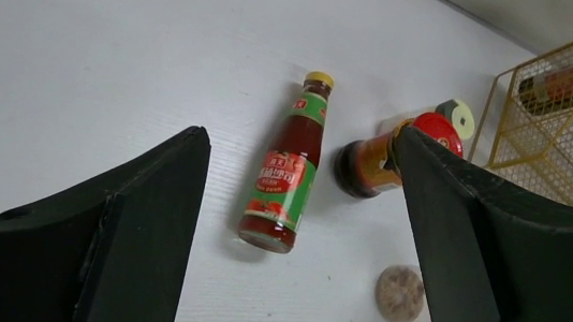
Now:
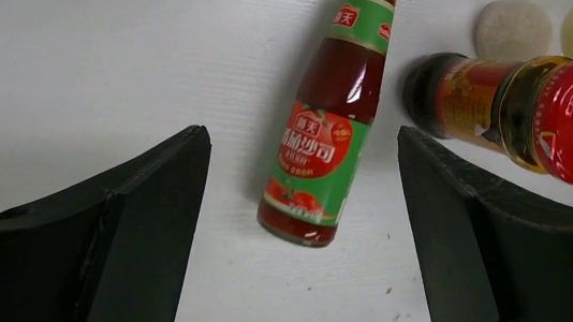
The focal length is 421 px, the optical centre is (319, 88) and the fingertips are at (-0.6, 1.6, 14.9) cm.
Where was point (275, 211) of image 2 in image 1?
[254, 218]
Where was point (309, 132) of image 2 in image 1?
[278, 165]
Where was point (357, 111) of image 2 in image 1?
[308, 154]
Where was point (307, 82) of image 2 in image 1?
[275, 140]
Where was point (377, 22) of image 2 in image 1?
[318, 107]
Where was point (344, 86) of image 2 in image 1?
[299, 140]
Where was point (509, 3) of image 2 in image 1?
[395, 116]
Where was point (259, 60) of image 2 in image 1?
[242, 133]
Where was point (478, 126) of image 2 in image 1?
[381, 161]
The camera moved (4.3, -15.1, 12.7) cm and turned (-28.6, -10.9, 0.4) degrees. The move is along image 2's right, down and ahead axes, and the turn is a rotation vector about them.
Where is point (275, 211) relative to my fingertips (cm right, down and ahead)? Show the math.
Same point in image 1: (254, 218)
Lens distortion: small
Corrected for the turn = (254, 218) rotated by (28.6, 10.9, -0.4) degrees = (337, 2)
Parallax in y = 2 − 211 = -209 px
Pixels from centre = 2 − 88 = -86 px
Depth = (focal length × move down − pixels from centre × move ahead) ÷ parallax = (421 × (-15.1) − (-86) × 12.7) ÷ (-209) = (-6357.1 − (-1092.2)) ÷ (-209) = -5264.9 ÷ (-209) = 25.2 cm
Right of the camera = (x − centre x) × depth ÷ focal length = (275 − 319) × 25.2 ÷ 421 = -2.6 cm
Down from the camera = (y − centre y) × depth ÷ focal length = (211 − 88) × 25.2 ÷ 421 = 7.4 cm
From the fingertips = (right, down, depth) − fingertips = (-2.6, 7.4, 25.2) − (-0.6, 1.6, 14.9) = (-2.0, 5.8, 10.3) cm
Is that point where the fingertips would close? no
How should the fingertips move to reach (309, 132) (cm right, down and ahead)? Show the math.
Same point in image 1: (278, 165)
Lens distortion: small
Corrected for the turn = (278, 165) rotated by (28.6, 10.9, -0.4) degrees = (360, -51)
Parallax in y = -51 − 132 = -183 px
Pixels from centre = -51 − 88 = -139 px
Depth = (focal length × move down − pixels from centre × move ahead) ÷ parallax = (421 × (-15.1) − (-139) × 12.7) ÷ (-183) = (-6357.1 − (-1765.3)) ÷ (-183) = -4591.8 ÷ (-183) = 25.1 cm
Right of the camera = (x − centre x) × depth ÷ focal length = (309 − 319) × 25.1 ÷ 421 = -0.6 cm
Down from the camera = (y − centre y) × depth ÷ focal length = (132 − 88) × 25.1 ÷ 421 = 2.6 cm
From the fingertips = (right, down, depth) − fingertips = (-0.6, 2.6, 25.1) − (-0.6, 1.6, 14.9) = (0.0, 1.0, 10.2) cm
Is that point where the fingertips would close? no
